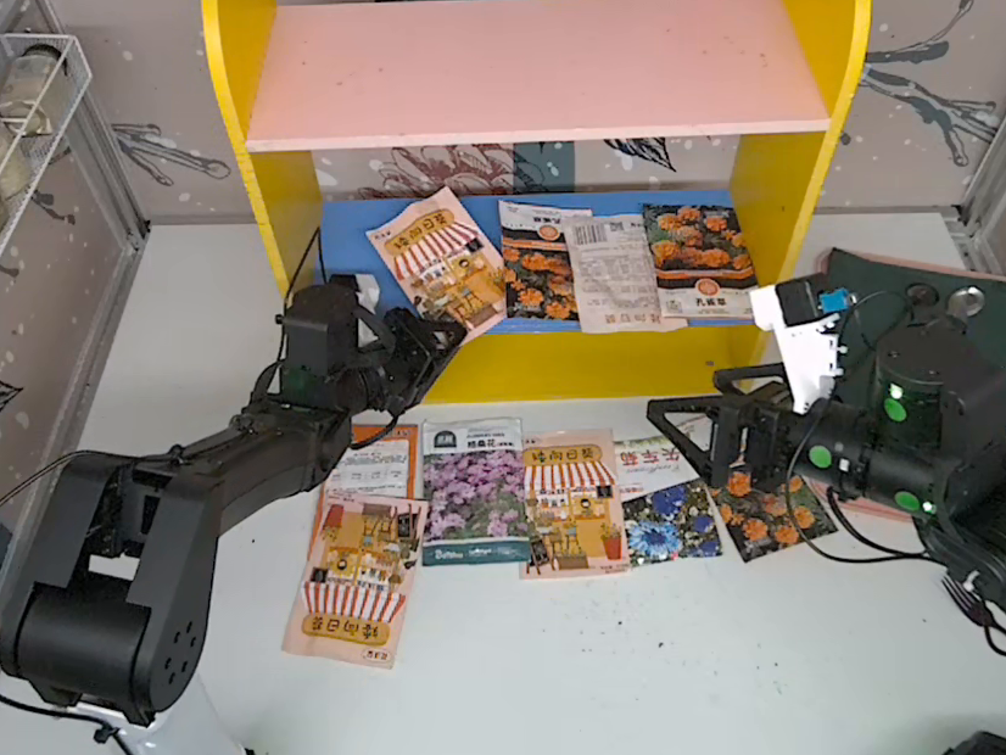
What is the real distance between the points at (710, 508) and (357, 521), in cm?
37.7
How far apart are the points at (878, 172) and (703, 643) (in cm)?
71.3
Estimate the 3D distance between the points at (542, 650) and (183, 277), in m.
0.693
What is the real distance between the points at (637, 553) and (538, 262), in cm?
32.6
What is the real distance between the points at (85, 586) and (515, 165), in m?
0.861
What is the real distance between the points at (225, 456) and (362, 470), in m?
0.403
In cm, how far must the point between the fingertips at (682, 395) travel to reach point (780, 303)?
11.9
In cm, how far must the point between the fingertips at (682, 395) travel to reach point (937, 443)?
20.4
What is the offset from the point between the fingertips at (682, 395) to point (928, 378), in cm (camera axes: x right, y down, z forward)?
10.9, -3.1, -17.8
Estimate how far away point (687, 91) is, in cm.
76.8
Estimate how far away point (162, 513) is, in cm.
49.9
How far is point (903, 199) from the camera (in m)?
1.264
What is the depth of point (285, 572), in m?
0.910
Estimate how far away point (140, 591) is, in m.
0.481
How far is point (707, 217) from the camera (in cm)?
103.2
